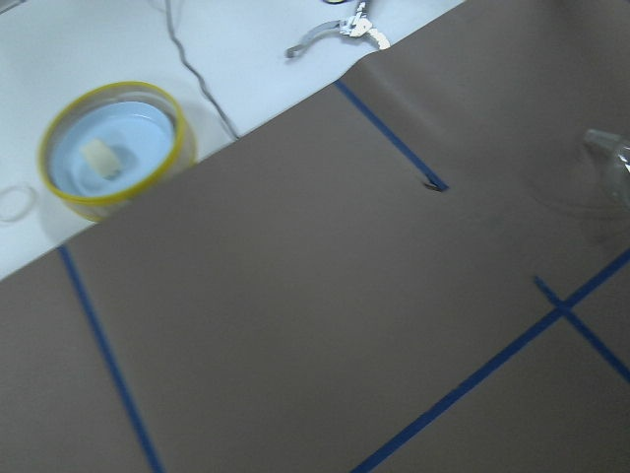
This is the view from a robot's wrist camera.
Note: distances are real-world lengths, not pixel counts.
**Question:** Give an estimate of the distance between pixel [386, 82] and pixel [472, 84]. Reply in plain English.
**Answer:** In the real scene, pixel [386, 82] and pixel [472, 84] are separated by 0.105 m, point to point.

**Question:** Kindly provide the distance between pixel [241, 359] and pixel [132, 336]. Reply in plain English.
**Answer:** Measured point to point, pixel [241, 359] and pixel [132, 336] are 0.113 m apart.

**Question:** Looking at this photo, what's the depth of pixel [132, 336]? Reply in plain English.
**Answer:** Looking through the camera, pixel [132, 336] is about 0.457 m away.

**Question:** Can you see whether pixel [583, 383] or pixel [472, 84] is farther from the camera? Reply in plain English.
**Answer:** Of the two, pixel [583, 383] and pixel [472, 84], the farther is pixel [472, 84].

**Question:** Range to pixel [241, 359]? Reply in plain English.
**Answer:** Pixel [241, 359] is at a depth of 0.448 m.

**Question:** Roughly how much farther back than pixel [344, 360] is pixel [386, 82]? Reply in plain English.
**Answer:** The difference in camera distance, pixel [386, 82] minus pixel [344, 360], is 0.137 m.

